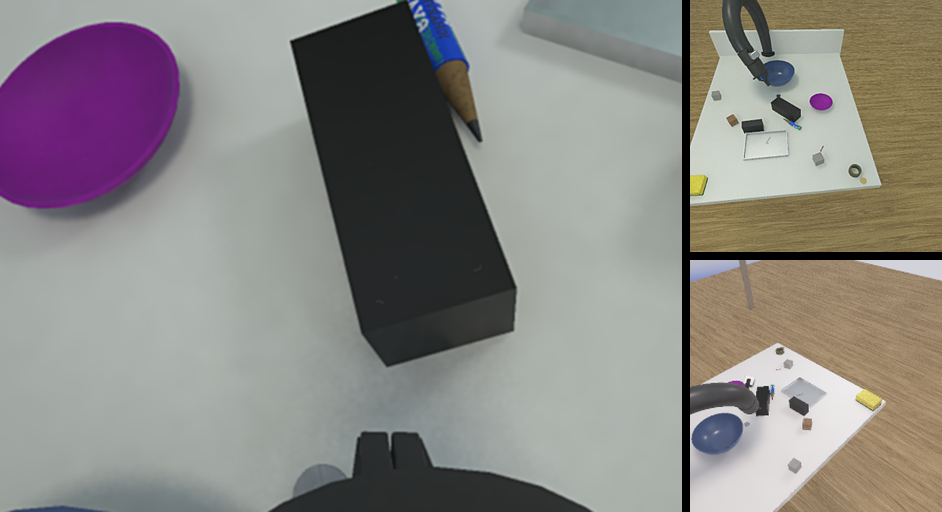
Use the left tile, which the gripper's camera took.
Input: Say whether the arm needs to shift left or right to align with the marker at pixel 441,48.
A: left
B: right
Output: B: right
Input: From this vantage point, how far off is the marker at pixel 441,48?
A: 1337 mm
B: 278 mm
C: 610 mm
Output: B: 278 mm
Input: Determine the left-right offset of the block at pixel 401,189 from the fingertips.
Output: 10 mm right
Input: Relative to where the hand is now, is the bowl at pixel 79,115 left or right?
A: right
B: left
Output: B: left
